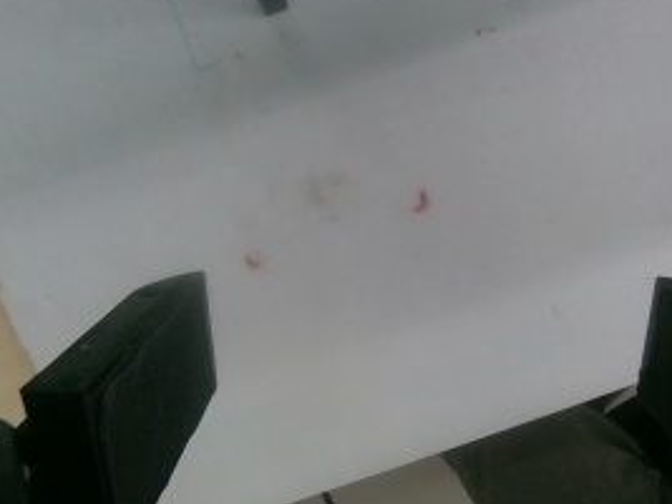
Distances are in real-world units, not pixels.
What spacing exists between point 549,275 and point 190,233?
0.20m

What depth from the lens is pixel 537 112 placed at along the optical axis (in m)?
0.30

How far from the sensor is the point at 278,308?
0.31 m

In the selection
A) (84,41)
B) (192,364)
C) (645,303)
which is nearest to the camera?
(192,364)

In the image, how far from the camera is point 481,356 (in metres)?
0.32

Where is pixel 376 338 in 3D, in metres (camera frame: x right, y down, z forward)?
(0.024, 0.050, 0.314)

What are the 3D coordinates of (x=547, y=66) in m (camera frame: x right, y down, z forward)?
(0.115, -0.101, 0.292)

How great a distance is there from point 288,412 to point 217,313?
7.1cm

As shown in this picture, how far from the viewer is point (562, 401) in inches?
12.73

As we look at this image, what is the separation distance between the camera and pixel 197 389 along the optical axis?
9.6 centimetres

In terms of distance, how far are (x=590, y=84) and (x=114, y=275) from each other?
0.920 feet

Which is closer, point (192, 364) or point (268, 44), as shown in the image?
point (192, 364)

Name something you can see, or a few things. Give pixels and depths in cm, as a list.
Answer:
- sheet (441,215): 30.3 cm

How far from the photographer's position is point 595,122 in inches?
11.72

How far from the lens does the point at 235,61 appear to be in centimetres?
28.8

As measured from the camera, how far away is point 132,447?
0.239 feet

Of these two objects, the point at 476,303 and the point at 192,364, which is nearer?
the point at 192,364

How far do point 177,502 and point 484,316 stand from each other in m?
0.21
